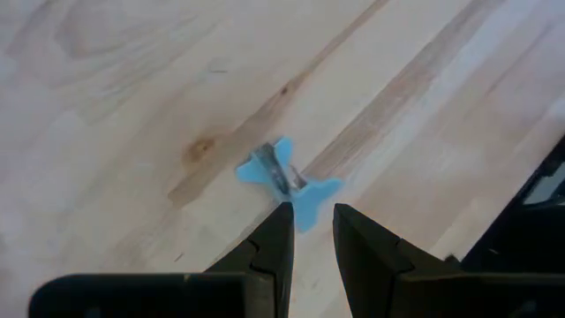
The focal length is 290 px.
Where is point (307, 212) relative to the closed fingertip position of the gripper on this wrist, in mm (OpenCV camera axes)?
(5, 14, 77)

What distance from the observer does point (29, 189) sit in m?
0.129

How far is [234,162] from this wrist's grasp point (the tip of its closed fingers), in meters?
0.068

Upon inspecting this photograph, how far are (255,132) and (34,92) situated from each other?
10.1cm

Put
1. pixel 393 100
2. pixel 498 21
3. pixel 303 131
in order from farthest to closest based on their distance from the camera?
1. pixel 498 21
2. pixel 393 100
3. pixel 303 131

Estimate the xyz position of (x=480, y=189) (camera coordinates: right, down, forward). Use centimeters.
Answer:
(17.3, 2.4, 25.1)

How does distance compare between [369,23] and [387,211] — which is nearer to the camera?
[369,23]

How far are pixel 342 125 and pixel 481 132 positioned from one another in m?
0.137

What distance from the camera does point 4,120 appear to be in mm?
121

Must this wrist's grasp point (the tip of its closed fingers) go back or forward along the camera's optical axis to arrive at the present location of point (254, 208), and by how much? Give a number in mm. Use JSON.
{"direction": "forward", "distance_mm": 63}

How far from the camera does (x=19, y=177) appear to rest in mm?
127

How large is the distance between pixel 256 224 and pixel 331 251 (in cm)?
6.2

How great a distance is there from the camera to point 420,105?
20.6cm

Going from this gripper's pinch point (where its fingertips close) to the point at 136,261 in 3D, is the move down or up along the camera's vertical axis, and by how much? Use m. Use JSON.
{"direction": "down", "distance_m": 0.034}

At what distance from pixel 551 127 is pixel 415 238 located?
183mm

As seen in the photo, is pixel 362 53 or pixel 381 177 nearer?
pixel 362 53

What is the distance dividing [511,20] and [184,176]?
0.271 metres

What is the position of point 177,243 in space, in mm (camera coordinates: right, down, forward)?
(-60, 45, 159)

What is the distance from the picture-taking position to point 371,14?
17.6cm

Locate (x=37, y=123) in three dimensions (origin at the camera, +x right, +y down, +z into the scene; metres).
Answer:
(-0.110, -0.017, 0.125)

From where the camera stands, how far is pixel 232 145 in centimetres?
16.0

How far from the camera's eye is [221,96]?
6.01 inches

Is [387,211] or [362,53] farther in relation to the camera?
[387,211]

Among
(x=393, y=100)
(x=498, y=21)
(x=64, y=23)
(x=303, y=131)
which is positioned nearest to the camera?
(x=64, y=23)

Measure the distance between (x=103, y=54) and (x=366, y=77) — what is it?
0.146 metres

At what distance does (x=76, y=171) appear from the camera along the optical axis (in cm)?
13.5

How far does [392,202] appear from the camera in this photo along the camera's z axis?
214mm
